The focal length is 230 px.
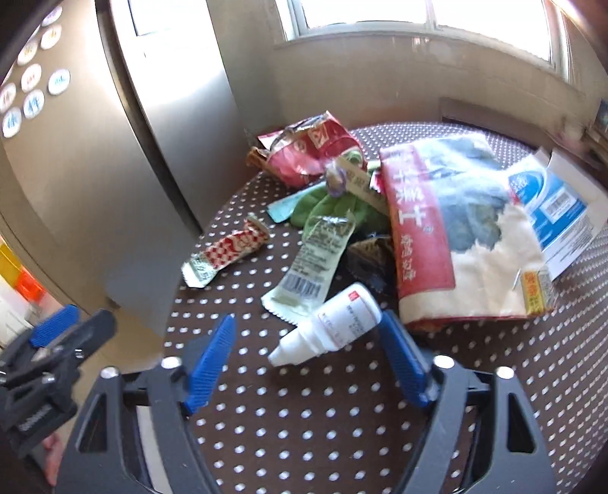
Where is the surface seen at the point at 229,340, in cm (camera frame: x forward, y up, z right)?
(10.0, -3.9, -3.6)

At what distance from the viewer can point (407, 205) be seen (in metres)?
0.121

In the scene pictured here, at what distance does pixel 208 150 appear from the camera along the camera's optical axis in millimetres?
819

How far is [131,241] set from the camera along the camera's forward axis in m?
0.628

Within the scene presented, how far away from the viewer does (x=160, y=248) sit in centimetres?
74.7

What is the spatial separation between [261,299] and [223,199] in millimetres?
944

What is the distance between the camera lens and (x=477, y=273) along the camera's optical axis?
8.7cm

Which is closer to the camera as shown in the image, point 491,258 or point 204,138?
point 491,258

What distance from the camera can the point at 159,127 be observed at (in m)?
0.590

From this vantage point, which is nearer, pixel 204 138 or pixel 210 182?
pixel 204 138

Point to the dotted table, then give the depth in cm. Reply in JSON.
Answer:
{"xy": [304, 437], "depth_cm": 8.4}

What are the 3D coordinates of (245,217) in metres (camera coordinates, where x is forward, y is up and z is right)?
(0.206, 0.035, -0.055)

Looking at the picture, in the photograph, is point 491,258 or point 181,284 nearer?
point 491,258

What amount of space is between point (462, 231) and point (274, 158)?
17.6 centimetres

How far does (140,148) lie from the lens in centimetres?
55.7

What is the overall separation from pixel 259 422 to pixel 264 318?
61mm

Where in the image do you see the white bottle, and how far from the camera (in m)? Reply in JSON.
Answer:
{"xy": [334, 327], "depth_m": 0.101}

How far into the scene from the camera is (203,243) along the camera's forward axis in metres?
0.193

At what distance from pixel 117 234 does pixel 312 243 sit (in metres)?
0.749
